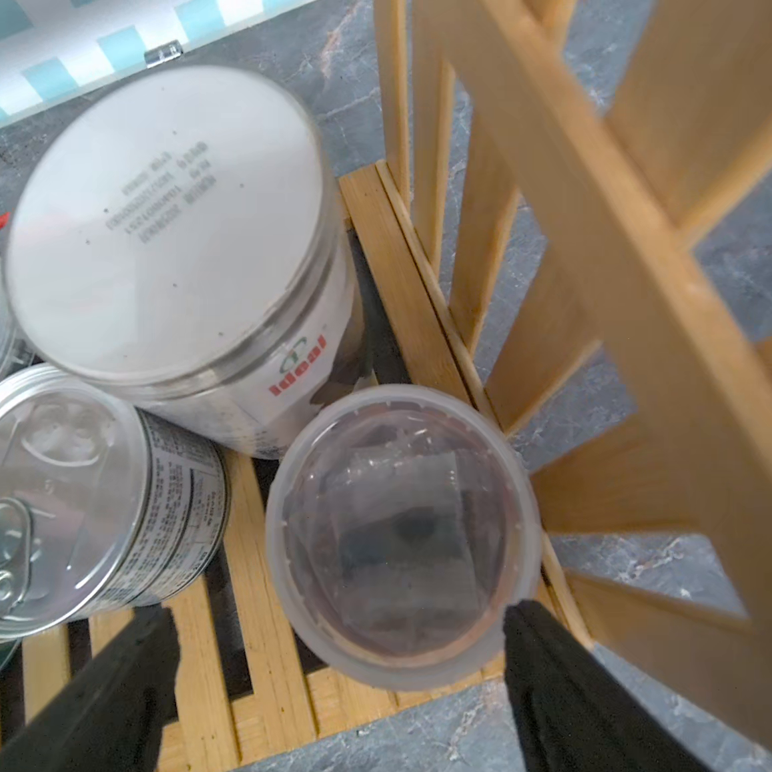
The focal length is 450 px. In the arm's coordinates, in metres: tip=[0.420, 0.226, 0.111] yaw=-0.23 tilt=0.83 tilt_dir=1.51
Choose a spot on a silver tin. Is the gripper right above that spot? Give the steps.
Silver tin: pixel (75, 507)
Where the gripper would land: (384, 605)
Error right in the picture ≈ -0.088 m
Error up in the picture ≈ 0.029 m
Picture right, in the arm's axes = (cos(yaw), sin(yaw)) = (cos(-0.23), sin(-0.23)) = (0.974, -0.228)
Picture up, in the arm's axes = (-sin(yaw), cos(yaw)) = (0.228, 0.974)
Move = error right × picture right + error up × picture up = -0.088 × (0.974, -0.228) + 0.029 × (0.228, 0.974) = (-0.079, 0.048) m
New position = tip + move = (0.420, 0.226) + (-0.079, 0.048) = (0.341, 0.274) m
Distance to move = √((-0.079)² + 0.048²) = 0.092 m
Lined up (within 0.02 m)? 0.092 ≥ 0.02, so no
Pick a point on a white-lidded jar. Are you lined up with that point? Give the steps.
White-lidded jar: pixel (181, 279)
Where the gripper would land: (384, 605)
Error right in the picture ≈ -0.034 m
Error up in the picture ≈ 0.072 m
Picture right, in the arm's axes = (cos(yaw), sin(yaw)) = (cos(-0.23), sin(-0.23)) = (0.974, -0.228)
Picture up, in the arm's axes = (-sin(yaw), cos(yaw)) = (0.228, 0.974)
Move = error right × picture right + error up × picture up = -0.034 × (0.974, -0.228) + 0.072 × (0.228, 0.974) = (-0.017, 0.078) m
New position = tip + move = (0.420, 0.226) + (-0.017, 0.078) = (0.403, 0.304) m
Distance to move = √((-0.017)² + 0.078²) = 0.080 m
Lined up (within 0.02 m)? 0.080 ≥ 0.02, so no
